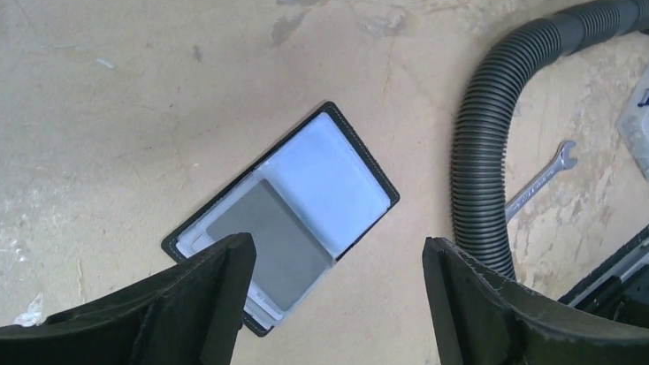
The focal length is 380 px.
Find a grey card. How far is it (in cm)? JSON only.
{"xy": [272, 244], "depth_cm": 27.5}
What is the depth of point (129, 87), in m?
0.23
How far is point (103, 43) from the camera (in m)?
0.23
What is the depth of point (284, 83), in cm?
28.1
